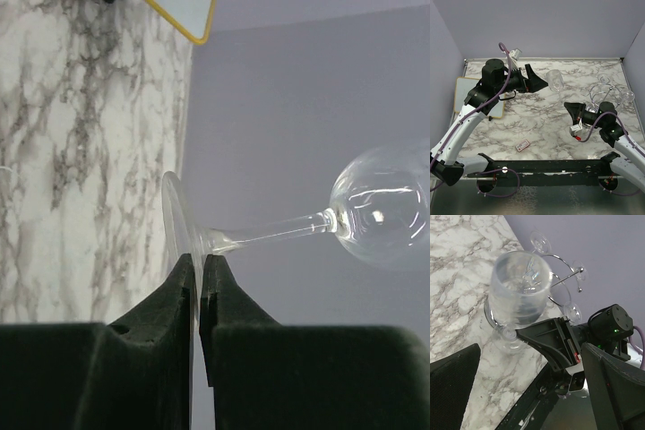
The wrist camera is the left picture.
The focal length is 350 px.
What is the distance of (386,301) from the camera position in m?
0.606

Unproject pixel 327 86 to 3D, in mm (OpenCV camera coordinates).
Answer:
(243, -278, 758)

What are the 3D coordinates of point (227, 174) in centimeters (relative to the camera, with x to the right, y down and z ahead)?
(2.8, -8.7, 75.4)

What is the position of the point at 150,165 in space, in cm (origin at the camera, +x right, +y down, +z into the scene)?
(-11.3, -8.8, 62.5)

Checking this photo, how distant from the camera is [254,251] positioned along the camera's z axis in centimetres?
69.0

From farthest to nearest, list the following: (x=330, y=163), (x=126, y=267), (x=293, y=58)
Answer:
(x=293, y=58) > (x=330, y=163) > (x=126, y=267)

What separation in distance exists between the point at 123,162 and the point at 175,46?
13.39 inches

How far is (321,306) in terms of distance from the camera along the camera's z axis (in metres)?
0.630

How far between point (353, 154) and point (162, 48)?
422 mm

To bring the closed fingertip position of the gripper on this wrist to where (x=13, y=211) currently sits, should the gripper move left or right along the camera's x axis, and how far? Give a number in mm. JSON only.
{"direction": "left", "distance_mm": 185}

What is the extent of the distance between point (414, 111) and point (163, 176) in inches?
20.20

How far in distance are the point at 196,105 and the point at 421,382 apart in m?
0.843

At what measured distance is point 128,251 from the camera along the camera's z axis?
55.0cm

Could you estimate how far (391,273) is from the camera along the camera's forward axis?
617 millimetres

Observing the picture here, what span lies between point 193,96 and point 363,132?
0.392 m

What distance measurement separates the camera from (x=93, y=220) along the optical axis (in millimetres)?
457

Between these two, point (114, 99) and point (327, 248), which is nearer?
point (114, 99)

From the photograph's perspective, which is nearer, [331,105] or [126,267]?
[126,267]

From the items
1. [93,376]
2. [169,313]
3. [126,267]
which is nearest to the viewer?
[93,376]

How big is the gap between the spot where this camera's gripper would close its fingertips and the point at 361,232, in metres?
0.079

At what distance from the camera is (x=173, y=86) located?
720mm

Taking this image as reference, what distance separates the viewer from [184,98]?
2.589 feet

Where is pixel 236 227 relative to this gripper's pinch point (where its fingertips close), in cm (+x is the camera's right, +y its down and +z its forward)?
(4.8, 0.7, 56.5)

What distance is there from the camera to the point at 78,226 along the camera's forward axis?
1.403 ft

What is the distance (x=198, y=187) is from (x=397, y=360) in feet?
2.414

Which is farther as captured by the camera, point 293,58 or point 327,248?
point 293,58

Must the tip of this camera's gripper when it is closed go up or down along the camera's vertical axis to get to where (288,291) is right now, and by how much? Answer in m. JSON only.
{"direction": "down", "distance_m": 0.121}
